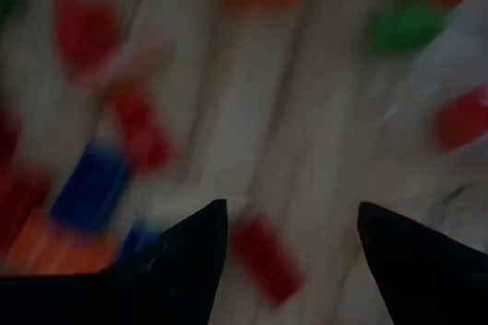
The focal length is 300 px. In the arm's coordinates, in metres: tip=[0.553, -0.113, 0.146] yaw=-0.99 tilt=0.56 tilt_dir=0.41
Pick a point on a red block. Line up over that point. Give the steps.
Red block: pixel (256, 245)
Going straight down, the gripper lands at: (259, 215)
Error right in the image ≈ -0.002 m
Error up in the image ≈ -0.025 m
Image right, in the arm's axes = (cos(yaw), sin(yaw)) = (cos(-0.99), sin(-0.99)) = (0.549, -0.836)
Image up, in the arm's axes = (-sin(yaw), cos(yaw)) = (0.836, 0.549)
Move = error right * image right + error up * image up = -0.002 * (0.549, -0.836) + (-0.025) * (0.836, 0.549) = (-0.022, -0.012) m
New position = tip + move = (0.553, -0.113) + (-0.022, -0.012) = (0.531, -0.125) m
Length of the move = sqrt((-0.022)^2 + (-0.012)^2) = 0.025 m
Lined up to begin with (within 0.02 m)? 0.025 >= 0.02, so no
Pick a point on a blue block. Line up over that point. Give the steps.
Blue block: pixel (88, 196)
Going straight down, the gripper lands at: (259, 215)
Error right in the image ≈ -0.135 m
Error up in the image ≈ 0.013 m
Image right, in the arm's axes = (cos(yaw), sin(yaw)) = (cos(-0.99), sin(-0.99)) = (0.549, -0.836)
Image up, in the arm's axes = (-sin(yaw), cos(yaw)) = (0.836, 0.549)
Move = error right * image right + error up * image up = -0.135 * (0.549, -0.836) + 0.013 * (0.836, 0.549) = (-0.063, 0.120) m
New position = tip + move = (0.553, -0.113) + (-0.063, 0.120) = (0.490, 0.007) m
Length of the move = sqrt((-0.063)^2 + 0.120^2) = 0.136 m
Lined up to begin with (within 0.02 m)? 0.136 >= 0.02, so no
